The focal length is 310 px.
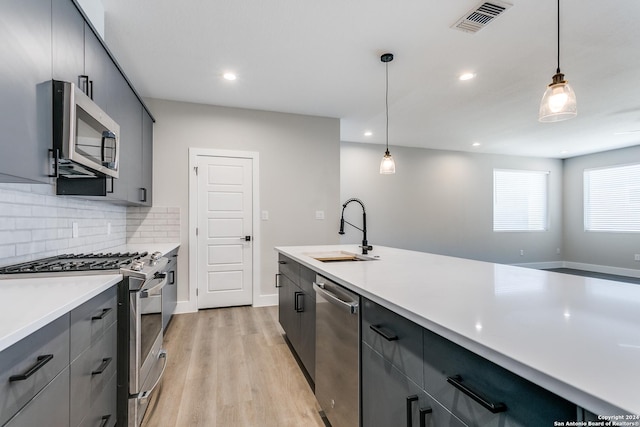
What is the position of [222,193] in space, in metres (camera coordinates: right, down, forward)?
(-1.27, -0.26, 4.08)

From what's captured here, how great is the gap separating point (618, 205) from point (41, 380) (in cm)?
904

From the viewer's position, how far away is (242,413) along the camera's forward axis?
1.88m

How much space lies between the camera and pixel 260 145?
4.25 meters

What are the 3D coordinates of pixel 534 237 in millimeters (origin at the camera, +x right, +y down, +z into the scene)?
(5148, 576, 7520)

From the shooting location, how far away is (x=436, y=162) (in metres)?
6.81

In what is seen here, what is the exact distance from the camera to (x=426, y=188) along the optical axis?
670 cm

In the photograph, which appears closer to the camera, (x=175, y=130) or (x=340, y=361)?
(x=340, y=361)

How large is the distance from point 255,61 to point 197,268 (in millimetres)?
2527

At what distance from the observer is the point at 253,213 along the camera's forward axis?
13.8 ft

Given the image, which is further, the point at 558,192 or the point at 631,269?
the point at 558,192

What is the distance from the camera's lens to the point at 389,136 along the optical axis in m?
5.79

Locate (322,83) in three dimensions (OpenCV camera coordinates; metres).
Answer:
(0.03, -1.43, 3.46)

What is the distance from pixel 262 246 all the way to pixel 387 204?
10.3ft

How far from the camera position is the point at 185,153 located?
3934 millimetres

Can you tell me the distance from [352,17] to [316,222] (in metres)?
2.71

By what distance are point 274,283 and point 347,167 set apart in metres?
2.90

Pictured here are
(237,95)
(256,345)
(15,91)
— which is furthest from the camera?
(237,95)

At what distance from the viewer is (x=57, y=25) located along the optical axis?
1466 mm

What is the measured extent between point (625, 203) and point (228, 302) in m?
7.94

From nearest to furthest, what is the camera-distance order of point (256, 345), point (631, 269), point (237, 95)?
1. point (256, 345)
2. point (237, 95)
3. point (631, 269)

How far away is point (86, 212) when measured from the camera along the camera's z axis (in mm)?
2641

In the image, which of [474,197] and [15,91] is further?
[474,197]
